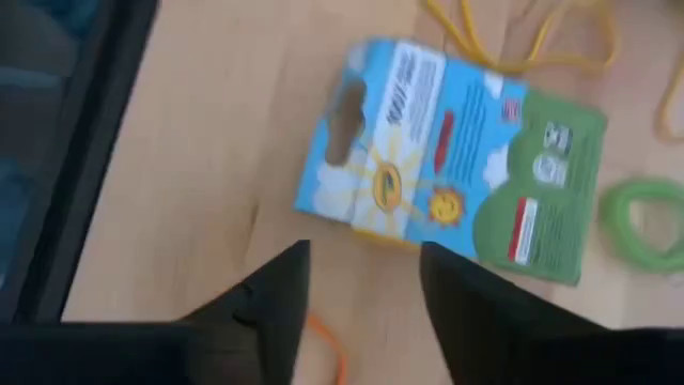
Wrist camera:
Give the 3D distance separating pixel (207, 248) and pixel (414, 75). Use cm. Roughly is fine.
10

Find the depth of pixel (226, 149). Use cm. Roughly is fine.
14

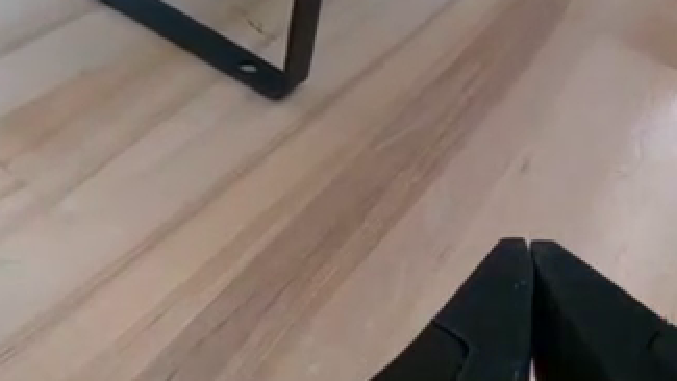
Give the 3D distance separating pixel (107, 51) and pixel (73, 78). Use cm. Roughly is fine.
2

Find the depth of pixel (365, 130). Use cm. Roughly is fine.
25

